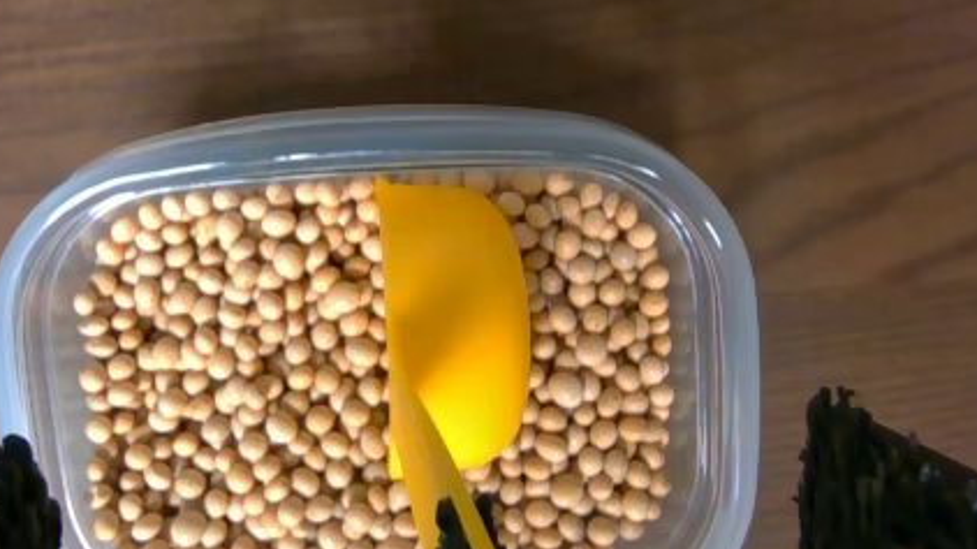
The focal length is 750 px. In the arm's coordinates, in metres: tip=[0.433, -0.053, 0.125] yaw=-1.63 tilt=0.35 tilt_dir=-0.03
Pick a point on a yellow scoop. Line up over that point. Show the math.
Yellow scoop: pixel (452, 265)
Going straight down, the gripper lands at: (405, 387)
Error right in the picture ≈ 0.009 m
Error up in the picture ≈ 0.023 m
Picture right, in the arm's axes = (cos(yaw), sin(yaw)) = (cos(-1.63), sin(-1.63)) = (-0.059, -0.998)
Picture up, in the arm's axes = (-sin(yaw), cos(yaw)) = (0.998, -0.059)
Move = error right × picture right + error up × picture up = 0.009 × (-0.059, -0.998) + 0.023 × (0.998, -0.059) = (0.022, -0.010) m
Target = tip + move = (0.433, -0.053) + (0.022, -0.010) = (0.455, -0.063) m
Length of the move = √(0.022² + (-0.010)²) = 0.024 m
Lined up to begin with (within 0.02 m)? 0.024 ≥ 0.02, so no
